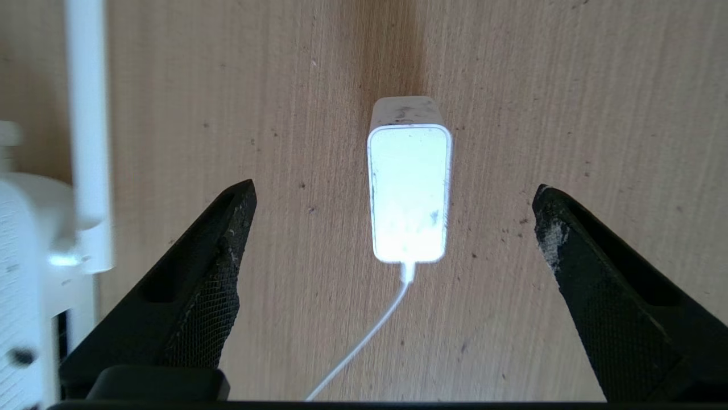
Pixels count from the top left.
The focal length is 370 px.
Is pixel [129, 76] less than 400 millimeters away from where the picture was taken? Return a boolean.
True
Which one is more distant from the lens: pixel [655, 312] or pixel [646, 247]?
Pixel [646, 247].
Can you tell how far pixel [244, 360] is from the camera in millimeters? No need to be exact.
207 millimeters.
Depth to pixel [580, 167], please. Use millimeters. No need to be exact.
177 millimeters.
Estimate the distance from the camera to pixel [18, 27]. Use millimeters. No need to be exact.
173 millimeters.
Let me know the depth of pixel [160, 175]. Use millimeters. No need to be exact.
188 millimeters.
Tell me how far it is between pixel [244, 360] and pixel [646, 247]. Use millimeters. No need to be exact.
217 millimeters.
